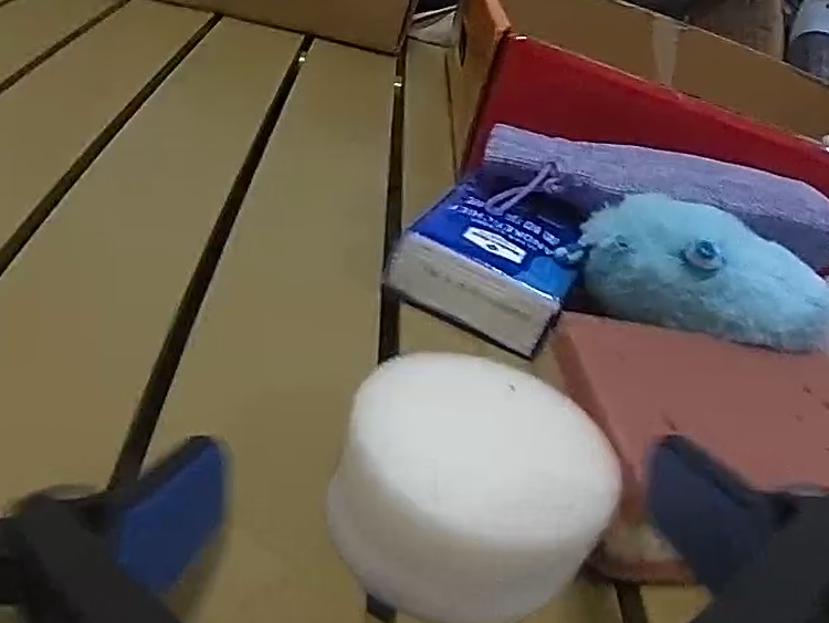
Input: Would an on-camera flash light the white sponge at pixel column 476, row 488 less strongly than the blue plush?
Options: yes | no
Output: no
Input: Dragging both straight at the camera, does the white sponge reach it after the blue plush?
Options: yes | no
Output: no
Input: If you listed the objects in the order a Hebrew reader scans a line, which comes last, the blue plush or the blue tissue pack?
Options: the blue tissue pack | the blue plush
Output: the blue tissue pack
Input: Suppose the image is mirrored top-to-bottom; is the white sponge then positioned higher in it than the purple woven pouch?
Options: no | yes
Output: yes
Input: If this photo were rotated 90 degrees counterclockwise, would the blue plush end up above or below the blue tissue pack?
Options: above | below
Output: above
Input: With image rows numbered from the top starting at zero, is the row number of the white sponge larger than that of the blue plush?
Options: no | yes
Output: yes
